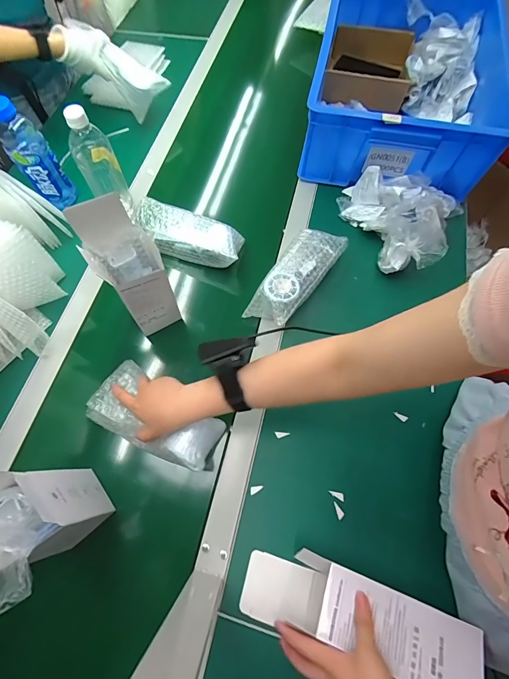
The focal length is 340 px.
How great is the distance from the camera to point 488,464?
0.338 m

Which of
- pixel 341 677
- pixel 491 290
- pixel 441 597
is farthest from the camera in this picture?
pixel 441 597

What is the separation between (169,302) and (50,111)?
0.663 meters

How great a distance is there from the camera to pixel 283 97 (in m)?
1.052

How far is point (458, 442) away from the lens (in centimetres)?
45.5

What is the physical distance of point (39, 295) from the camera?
55.6cm

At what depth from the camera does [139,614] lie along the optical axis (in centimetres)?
74.0

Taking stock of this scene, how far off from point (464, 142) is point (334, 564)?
2.143ft

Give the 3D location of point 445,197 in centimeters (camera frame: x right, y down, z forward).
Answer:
(36.7, -27.7, 66.2)

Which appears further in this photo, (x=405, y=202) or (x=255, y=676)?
(x=405, y=202)

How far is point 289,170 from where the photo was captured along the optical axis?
1.403m

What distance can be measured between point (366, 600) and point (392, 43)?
105.3cm

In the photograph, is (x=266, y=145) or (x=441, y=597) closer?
(x=441, y=597)

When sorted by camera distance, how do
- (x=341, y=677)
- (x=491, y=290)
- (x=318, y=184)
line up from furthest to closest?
1. (x=318, y=184)
2. (x=341, y=677)
3. (x=491, y=290)

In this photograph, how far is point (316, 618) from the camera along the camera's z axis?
1.448 ft

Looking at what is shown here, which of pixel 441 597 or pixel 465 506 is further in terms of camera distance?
pixel 441 597

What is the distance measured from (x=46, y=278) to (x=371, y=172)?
0.612 m

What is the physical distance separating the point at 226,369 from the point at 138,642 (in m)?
0.676

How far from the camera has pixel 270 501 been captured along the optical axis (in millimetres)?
495

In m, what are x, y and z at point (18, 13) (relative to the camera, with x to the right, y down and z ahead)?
(-0.513, -0.707, 0.654)

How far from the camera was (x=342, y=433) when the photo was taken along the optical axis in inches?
21.11

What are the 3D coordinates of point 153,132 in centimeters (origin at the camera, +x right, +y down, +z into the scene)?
(-28.7, -58.4, 89.7)

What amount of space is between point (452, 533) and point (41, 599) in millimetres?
724
